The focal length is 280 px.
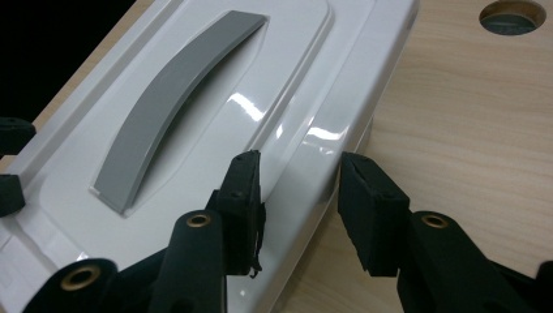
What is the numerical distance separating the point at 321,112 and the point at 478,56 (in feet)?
0.76

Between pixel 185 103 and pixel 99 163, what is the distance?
0.06 metres

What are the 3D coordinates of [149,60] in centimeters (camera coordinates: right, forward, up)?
(-8.3, 18.5, 6.3)

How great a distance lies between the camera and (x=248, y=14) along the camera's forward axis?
0.555ft

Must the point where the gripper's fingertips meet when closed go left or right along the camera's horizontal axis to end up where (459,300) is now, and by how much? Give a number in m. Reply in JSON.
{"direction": "right", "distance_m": 0.021}

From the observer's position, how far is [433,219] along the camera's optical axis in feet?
0.23

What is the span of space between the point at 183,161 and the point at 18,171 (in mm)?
110

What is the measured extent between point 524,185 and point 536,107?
0.07 meters

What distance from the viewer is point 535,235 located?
184mm

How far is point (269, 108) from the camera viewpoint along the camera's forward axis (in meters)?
0.12

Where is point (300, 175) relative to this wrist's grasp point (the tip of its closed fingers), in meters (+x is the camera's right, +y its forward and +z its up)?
(0.000, -0.012, 0.000)

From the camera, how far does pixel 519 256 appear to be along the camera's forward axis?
18.1cm

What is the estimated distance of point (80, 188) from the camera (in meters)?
0.14

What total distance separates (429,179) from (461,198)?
0.03m

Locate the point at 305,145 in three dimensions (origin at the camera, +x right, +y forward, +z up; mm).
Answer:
(11, 106, 4)

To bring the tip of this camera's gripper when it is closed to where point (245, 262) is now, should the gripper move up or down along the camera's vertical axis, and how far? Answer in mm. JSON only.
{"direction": "down", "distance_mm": 21}

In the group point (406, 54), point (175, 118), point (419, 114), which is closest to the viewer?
point (175, 118)

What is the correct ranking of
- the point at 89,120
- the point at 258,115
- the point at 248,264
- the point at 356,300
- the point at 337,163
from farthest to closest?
the point at 356,300
the point at 89,120
the point at 258,115
the point at 337,163
the point at 248,264

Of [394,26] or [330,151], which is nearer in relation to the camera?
[330,151]

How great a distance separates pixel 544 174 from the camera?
0.20 meters

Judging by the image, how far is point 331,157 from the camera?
101 mm

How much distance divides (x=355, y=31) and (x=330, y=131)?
59 millimetres

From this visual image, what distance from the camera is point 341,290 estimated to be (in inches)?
7.95

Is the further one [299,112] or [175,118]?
[175,118]

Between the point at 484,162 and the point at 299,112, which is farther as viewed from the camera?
the point at 484,162

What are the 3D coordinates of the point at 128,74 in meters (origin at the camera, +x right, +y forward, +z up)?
(-0.096, 0.184, 0.053)

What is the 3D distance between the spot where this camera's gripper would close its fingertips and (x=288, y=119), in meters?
0.02
